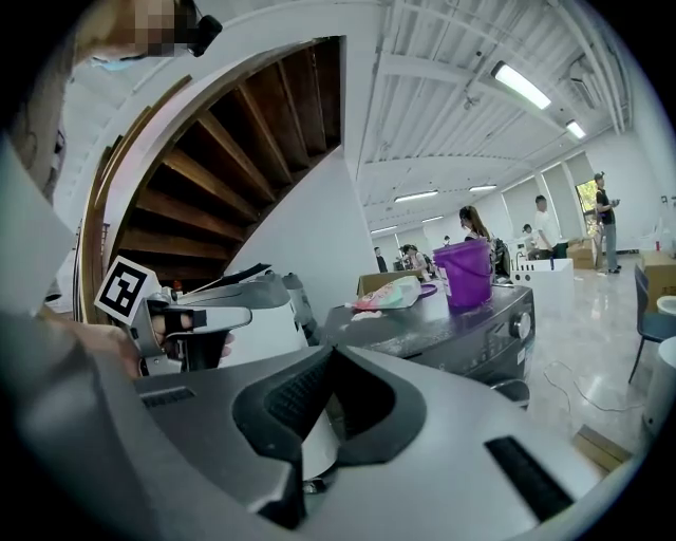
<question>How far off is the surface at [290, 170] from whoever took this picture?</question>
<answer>Depth: 1575 mm.</answer>
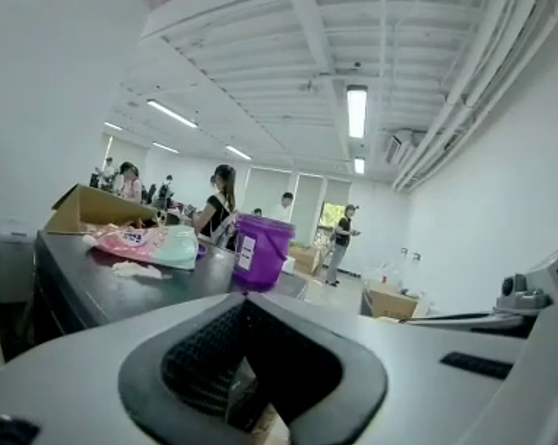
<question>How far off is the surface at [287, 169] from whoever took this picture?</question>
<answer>Depth: 4317 mm.</answer>
